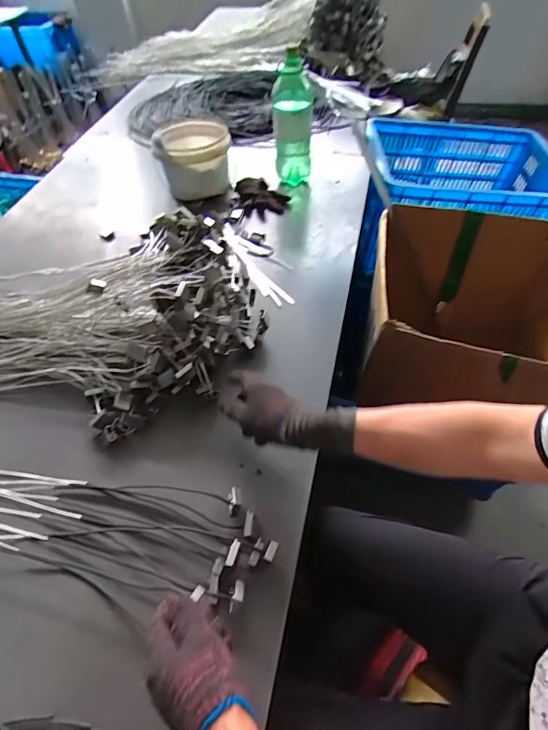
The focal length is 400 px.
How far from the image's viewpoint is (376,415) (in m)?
0.499

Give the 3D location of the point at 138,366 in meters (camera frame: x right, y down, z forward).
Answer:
(-0.243, 0.002, 0.713)

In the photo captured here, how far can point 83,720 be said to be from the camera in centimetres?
46.2

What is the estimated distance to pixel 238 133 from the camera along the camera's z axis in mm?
1537

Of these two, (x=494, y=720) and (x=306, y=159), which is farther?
(x=306, y=159)

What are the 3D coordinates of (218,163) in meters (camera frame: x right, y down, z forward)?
(-0.164, -0.600, 1.186)

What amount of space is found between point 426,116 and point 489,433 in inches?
87.12

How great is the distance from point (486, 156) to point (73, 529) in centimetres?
177.2

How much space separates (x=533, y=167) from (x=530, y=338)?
0.632 m

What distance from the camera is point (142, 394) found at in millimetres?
721

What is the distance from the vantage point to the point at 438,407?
469 millimetres

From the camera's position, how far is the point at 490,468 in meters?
0.426

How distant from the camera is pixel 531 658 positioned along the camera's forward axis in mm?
431

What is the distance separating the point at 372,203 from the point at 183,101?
44.01 inches

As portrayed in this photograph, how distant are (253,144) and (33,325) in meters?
1.092

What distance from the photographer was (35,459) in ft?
2.271

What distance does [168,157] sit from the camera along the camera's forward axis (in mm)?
1146

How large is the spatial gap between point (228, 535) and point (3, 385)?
0.556 m

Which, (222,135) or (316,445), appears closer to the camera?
(316,445)

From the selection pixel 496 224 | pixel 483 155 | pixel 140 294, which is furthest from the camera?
pixel 483 155

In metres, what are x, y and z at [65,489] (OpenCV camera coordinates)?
(-0.333, 0.200, 0.637)

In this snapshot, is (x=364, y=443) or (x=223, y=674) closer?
(x=223, y=674)

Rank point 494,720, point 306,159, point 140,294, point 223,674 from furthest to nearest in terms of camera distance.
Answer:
1. point 306,159
2. point 140,294
3. point 494,720
4. point 223,674
